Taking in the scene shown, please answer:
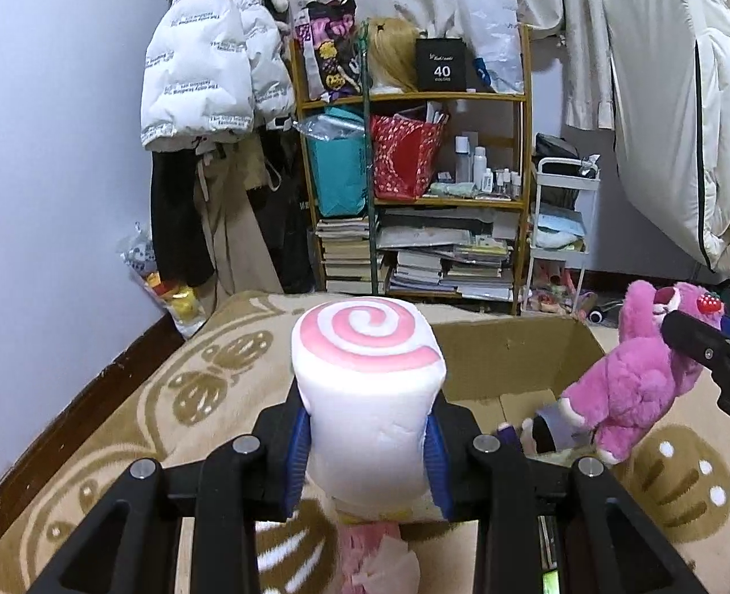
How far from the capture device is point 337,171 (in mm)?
976

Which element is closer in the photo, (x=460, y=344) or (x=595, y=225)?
(x=460, y=344)

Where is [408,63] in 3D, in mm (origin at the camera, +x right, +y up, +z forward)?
(129, 681, 858)

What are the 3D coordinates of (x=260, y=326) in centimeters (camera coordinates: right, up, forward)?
(-16.7, -4.7, 54.6)

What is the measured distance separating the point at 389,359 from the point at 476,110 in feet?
4.080

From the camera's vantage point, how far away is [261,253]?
1.116 meters

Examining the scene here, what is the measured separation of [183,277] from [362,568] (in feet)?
3.396

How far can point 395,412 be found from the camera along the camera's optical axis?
0.088 m

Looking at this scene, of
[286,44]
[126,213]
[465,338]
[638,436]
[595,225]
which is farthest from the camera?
[595,225]

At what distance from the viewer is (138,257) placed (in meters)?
0.961

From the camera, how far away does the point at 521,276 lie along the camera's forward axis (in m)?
1.053

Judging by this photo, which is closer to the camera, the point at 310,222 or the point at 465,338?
the point at 465,338

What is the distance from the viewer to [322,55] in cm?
82.0

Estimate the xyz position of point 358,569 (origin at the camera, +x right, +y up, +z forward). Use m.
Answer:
(-0.005, -0.210, 0.211)

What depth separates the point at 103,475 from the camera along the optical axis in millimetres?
294

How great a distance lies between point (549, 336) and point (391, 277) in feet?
2.917

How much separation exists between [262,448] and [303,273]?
1209mm

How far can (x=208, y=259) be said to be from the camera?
3.484 ft

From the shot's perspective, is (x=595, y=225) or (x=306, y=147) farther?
(x=595, y=225)

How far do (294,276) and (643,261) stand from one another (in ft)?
4.698

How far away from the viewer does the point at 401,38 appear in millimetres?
811

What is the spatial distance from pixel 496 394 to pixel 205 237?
984mm

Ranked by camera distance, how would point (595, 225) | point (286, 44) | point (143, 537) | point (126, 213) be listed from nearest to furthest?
point (143, 537), point (286, 44), point (126, 213), point (595, 225)
